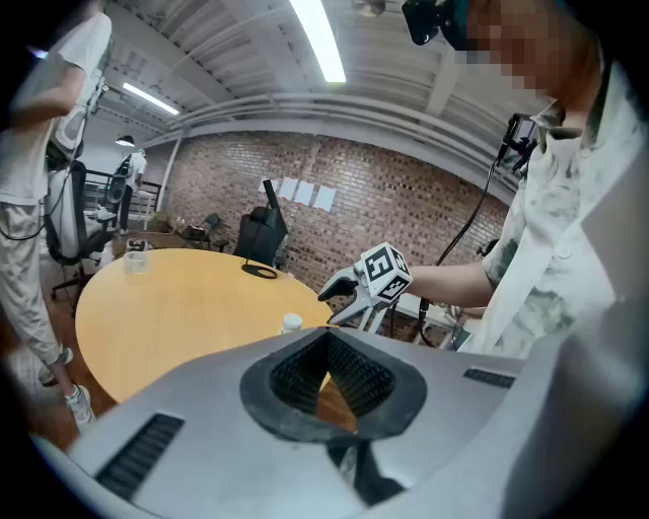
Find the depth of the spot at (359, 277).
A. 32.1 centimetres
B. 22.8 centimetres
A.
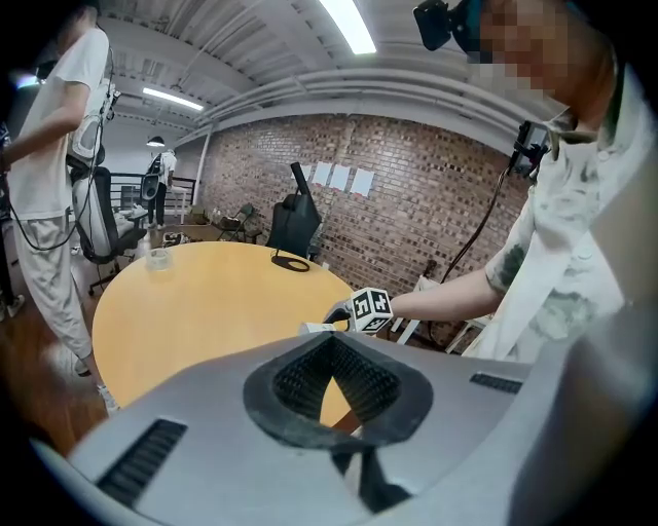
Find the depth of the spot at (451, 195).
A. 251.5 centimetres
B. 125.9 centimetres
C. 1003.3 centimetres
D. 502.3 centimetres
B.
